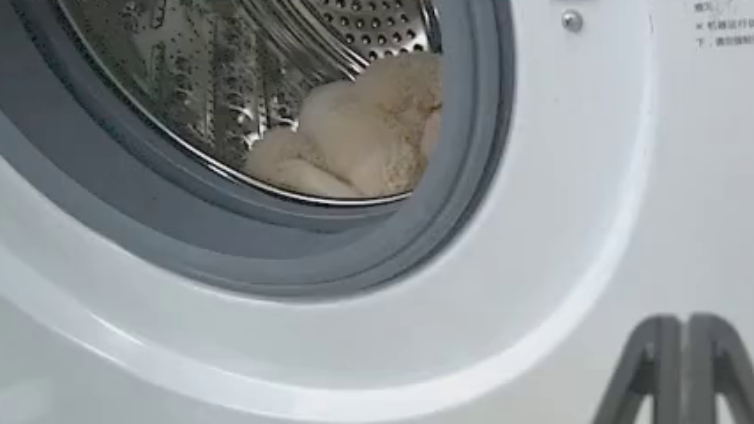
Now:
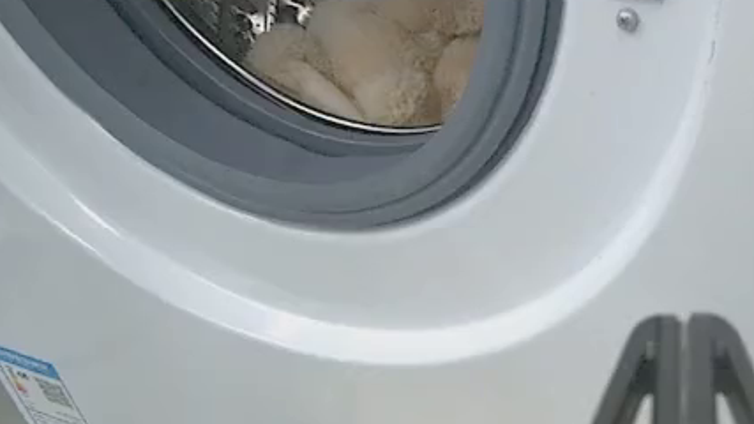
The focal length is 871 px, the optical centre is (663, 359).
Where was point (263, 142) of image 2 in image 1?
[270, 235]
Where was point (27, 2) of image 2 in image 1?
[35, 148]
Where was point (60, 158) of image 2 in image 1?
[88, 290]
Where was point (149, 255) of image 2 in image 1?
[183, 365]
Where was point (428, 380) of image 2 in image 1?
[460, 422]
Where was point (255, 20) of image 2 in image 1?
[250, 139]
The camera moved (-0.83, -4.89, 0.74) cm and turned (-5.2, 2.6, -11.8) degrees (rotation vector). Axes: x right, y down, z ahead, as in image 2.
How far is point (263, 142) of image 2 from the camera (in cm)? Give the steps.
Same point in image 1: (270, 235)
Lens distortion: small
Without the rotation = (270, 235) rotated by (5.2, -2.6, 11.8) degrees = (256, 64)
Disparity in y = 64 - 142 = -78 px
Pixels from centre = 64 - 359 = -295 px
Depth = (focal length × move down - pixels from centre × move ahead) / disparity = (871 × (-4.89) - (-295) × 0.74) / (-78) = (-4259.19 - (-218.3)) / (-78) = -4040.89 / (-78) = 51.8 cm
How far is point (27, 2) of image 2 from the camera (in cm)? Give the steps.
Same point in image 1: (35, 148)
Lens distortion: too large to triangulate
Depth ≈ 45.8 cm
